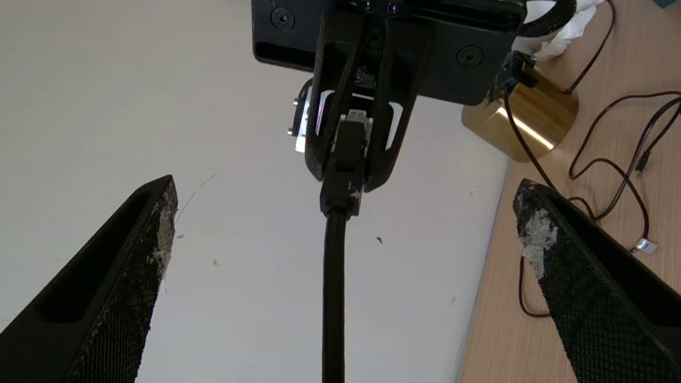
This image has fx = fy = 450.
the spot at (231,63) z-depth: 22.5 inches
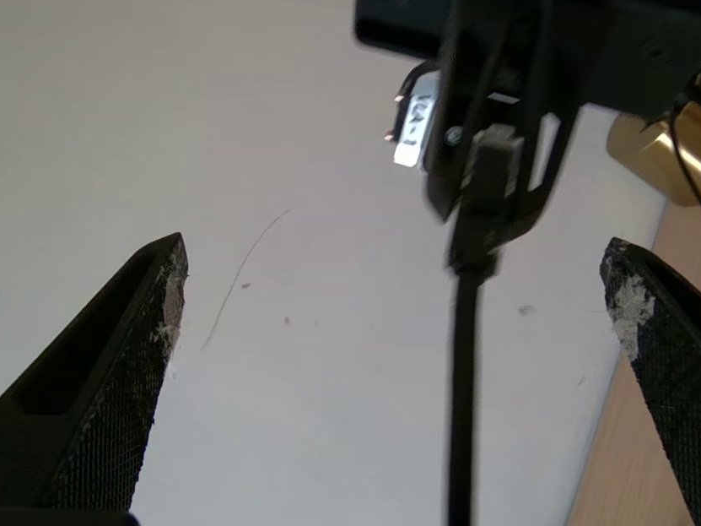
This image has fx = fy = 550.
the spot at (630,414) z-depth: 20.2 inches
